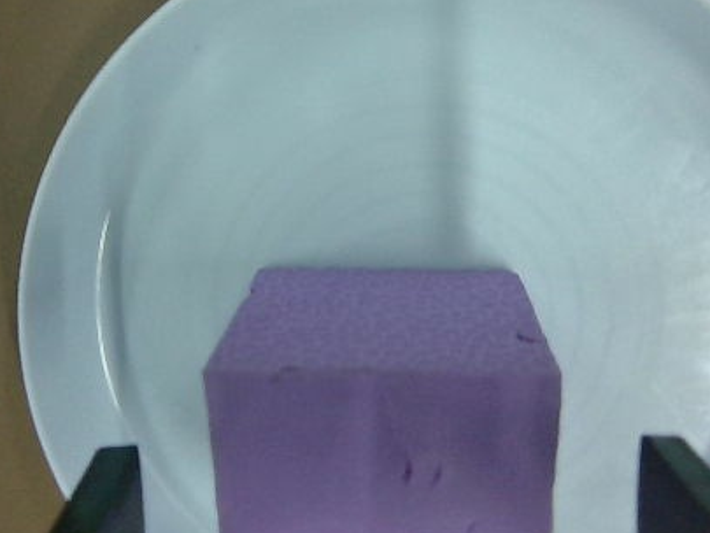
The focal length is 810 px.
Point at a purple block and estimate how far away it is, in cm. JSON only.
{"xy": [383, 426], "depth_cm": 14.1}
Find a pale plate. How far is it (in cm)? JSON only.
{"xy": [461, 95], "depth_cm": 19.2}
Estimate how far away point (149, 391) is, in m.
0.207
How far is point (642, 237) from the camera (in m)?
0.195
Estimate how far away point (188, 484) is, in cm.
21.0
